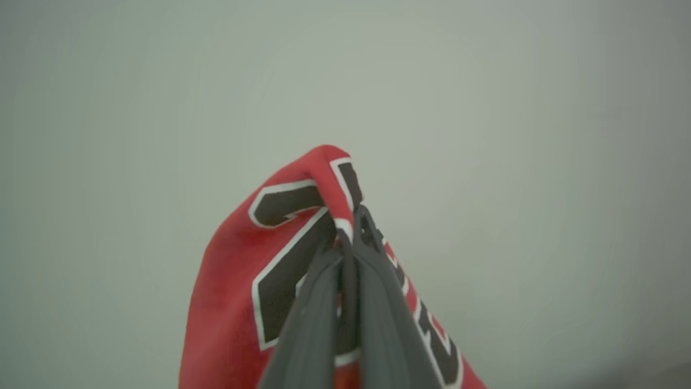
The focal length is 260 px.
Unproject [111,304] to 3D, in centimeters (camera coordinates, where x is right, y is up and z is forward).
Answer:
(-38.2, -15.9, 40.5)

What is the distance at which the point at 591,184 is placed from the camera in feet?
1.66

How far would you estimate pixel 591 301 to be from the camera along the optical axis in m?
0.55

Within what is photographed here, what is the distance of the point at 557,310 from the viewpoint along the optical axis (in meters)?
0.54

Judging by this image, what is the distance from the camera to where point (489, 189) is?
1.549 feet

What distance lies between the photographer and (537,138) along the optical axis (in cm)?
44.9

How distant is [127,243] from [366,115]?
427 millimetres

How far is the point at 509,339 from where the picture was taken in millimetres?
528

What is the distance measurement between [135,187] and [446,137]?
498 mm

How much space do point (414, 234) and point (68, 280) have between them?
0.57 meters

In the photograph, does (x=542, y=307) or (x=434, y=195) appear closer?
(x=434, y=195)

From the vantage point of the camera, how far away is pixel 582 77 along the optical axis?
0.43 metres

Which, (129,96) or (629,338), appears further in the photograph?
(629,338)

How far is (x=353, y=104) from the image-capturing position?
0.41m

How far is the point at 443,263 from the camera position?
48.6cm

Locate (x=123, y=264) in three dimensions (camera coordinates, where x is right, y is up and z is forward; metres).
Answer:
(-0.355, -0.091, 0.400)

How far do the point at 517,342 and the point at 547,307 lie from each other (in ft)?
0.31

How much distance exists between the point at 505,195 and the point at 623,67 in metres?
0.30

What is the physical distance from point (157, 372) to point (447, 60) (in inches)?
27.95

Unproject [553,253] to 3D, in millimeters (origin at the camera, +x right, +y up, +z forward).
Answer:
(419, -94, 519)

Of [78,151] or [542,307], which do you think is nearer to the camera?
[78,151]
